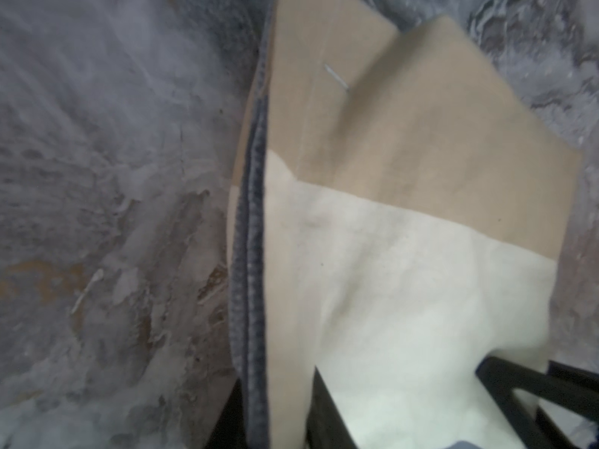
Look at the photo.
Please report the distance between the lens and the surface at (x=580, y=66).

approx. 17.7 centimetres

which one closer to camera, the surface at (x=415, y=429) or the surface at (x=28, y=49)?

the surface at (x=28, y=49)

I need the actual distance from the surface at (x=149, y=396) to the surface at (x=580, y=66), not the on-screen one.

approx. 29.0 centimetres

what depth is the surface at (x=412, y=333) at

approx. 11.4 centimetres

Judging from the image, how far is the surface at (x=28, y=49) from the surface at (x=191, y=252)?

approx. 6.6 centimetres

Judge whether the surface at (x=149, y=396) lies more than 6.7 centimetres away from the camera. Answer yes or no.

yes

